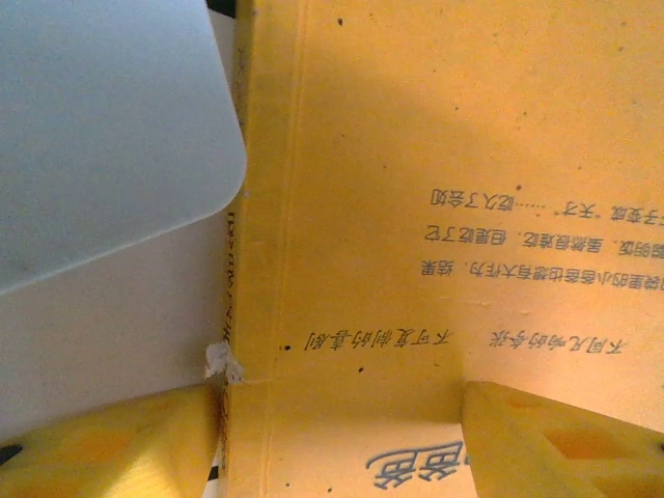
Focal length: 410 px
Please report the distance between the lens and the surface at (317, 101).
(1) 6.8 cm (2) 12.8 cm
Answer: 1
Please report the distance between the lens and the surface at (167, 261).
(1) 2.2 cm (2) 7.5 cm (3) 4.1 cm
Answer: 2
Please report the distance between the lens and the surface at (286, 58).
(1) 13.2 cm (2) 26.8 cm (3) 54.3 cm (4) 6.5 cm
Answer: 4
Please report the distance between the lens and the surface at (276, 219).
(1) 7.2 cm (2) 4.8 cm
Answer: 1
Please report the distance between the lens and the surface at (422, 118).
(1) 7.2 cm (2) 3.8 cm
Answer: 1
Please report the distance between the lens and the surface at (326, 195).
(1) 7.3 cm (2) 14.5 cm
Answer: 1
